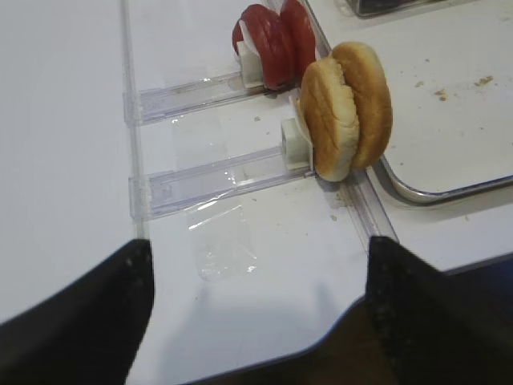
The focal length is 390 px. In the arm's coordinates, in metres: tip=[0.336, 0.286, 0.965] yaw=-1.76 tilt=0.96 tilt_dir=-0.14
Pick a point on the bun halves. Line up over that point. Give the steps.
Bun halves: at (345, 109)
Spot straight below the gripper: (274, 354)
Error right in the image ~ 0.052 m
Error up in the image ~ 0.128 m
Image right, in the arm's axes = (cos(yaw), sin(yaw)) = (cos(-1.76), sin(-1.76)) = (-0.188, -0.982)
Image up, in the arm's axes = (-sin(yaw), cos(yaw)) = (0.982, -0.188)
Move = error right * image right + error up * image up = 0.052 * (-0.188, -0.982) + 0.128 * (0.982, -0.188) = (0.116, -0.075) m
Goal = tip + move = (0.336, 0.286) + (0.116, -0.075) = (0.452, 0.211) m
Distance to move = sqrt(0.116**2 + (-0.075)**2) = 0.138 m
Lined up already (within 0.02 m)? 0.138 >= 0.02, so no
